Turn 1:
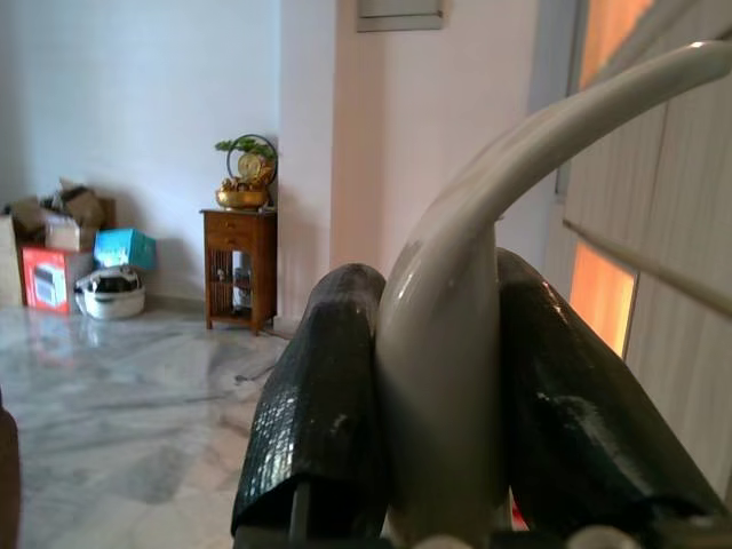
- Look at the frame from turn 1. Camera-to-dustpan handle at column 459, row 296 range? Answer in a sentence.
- The dustpan handle at column 459, row 296 lies at roughly 2.4 in from the camera.
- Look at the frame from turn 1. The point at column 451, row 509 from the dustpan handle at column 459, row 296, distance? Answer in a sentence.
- The point at column 451, row 509 and the dustpan handle at column 459, row 296 sit about 1.3 in from each other.
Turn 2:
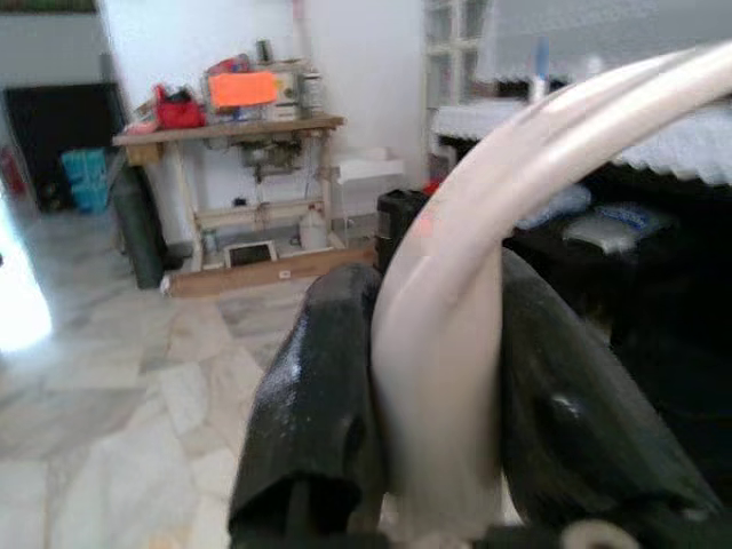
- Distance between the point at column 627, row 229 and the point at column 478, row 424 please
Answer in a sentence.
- The point at column 627, row 229 and the point at column 478, row 424 are 47.5 in apart.
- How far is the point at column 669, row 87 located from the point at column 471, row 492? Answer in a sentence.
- The actual distance between the point at column 669, row 87 and the point at column 471, row 492 is close to 3.2 in.
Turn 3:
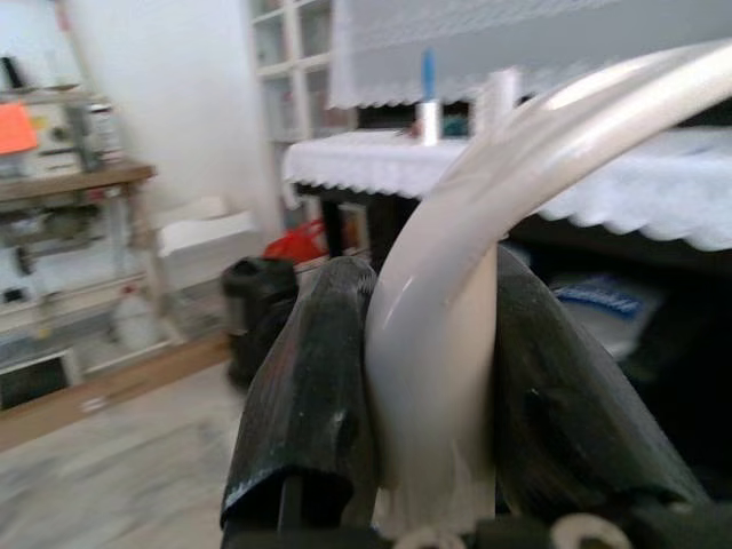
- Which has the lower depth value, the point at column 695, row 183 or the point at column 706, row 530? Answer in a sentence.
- Looking at the point at column 695, row 183 and the point at column 706, row 530, the camera sits closer to the point at column 706, row 530.
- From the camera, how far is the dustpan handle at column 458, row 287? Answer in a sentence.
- Judging by eye, the dustpan handle at column 458, row 287 is 2.3 in from the camera.
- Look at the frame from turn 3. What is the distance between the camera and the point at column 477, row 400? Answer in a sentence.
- Judging by eye, the point at column 477, row 400 is 2.6 in from the camera.
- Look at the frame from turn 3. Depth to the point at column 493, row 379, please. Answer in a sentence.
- Seen from the camera, the point at column 493, row 379 lies at a depth of 2.6 in.
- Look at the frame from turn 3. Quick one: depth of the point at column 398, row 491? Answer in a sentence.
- Measured from the camera, the point at column 398, row 491 is 2.7 in away.
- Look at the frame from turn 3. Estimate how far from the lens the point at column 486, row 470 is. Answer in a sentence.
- The z-distance from the camera to the point at column 486, row 470 is 2.7 in.
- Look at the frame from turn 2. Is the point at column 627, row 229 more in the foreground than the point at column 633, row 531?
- no
